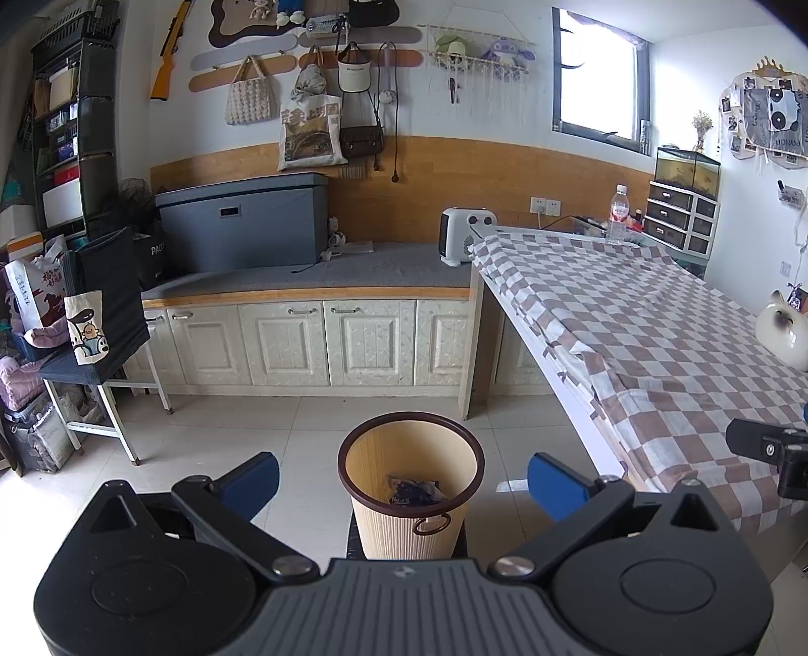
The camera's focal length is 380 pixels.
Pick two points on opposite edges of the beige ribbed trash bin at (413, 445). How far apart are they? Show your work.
Real size ≈ 21.2 cm
Edge pixels: (344, 485), (479, 485)
Size in the image = 479 - 344 = 135 px
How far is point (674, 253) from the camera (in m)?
1.32
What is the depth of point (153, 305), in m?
1.31
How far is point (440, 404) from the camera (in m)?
1.57
